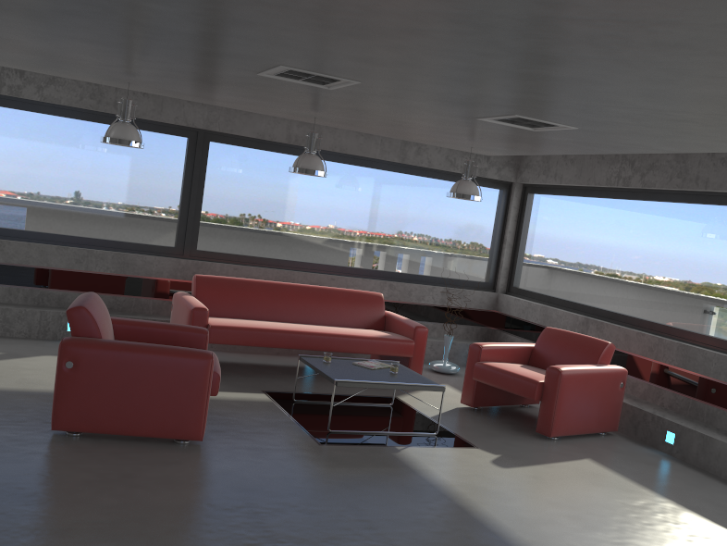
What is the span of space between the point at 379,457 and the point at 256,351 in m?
3.71

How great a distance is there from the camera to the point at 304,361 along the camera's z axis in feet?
23.9

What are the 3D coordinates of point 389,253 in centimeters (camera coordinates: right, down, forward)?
(34, -25, 1055)

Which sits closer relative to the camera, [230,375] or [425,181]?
[230,375]

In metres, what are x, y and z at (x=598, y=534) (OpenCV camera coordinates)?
(1.48, 1.65, 5.14)

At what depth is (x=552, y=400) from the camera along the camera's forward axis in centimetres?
731

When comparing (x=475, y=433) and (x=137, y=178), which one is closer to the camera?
(x=475, y=433)

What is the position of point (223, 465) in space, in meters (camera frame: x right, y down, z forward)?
(-0.93, 1.28, 5.43)

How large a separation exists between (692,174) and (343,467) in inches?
187

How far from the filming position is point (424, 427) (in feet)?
23.6

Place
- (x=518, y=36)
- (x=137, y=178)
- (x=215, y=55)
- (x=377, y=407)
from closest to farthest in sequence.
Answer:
(x=518, y=36), (x=215, y=55), (x=377, y=407), (x=137, y=178)

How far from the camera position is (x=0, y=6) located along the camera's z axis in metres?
4.63

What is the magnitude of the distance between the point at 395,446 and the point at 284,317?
2.90 meters

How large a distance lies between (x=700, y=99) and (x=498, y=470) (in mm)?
3111

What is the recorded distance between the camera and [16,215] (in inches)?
346

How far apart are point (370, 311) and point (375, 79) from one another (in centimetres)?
448

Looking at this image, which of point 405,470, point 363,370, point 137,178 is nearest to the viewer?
point 405,470

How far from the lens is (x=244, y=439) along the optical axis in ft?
20.0

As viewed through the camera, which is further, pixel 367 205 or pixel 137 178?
pixel 367 205

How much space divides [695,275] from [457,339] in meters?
3.50

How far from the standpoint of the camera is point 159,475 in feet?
16.6

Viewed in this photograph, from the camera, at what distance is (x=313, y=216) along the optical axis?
10.1 m

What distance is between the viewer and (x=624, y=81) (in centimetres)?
425
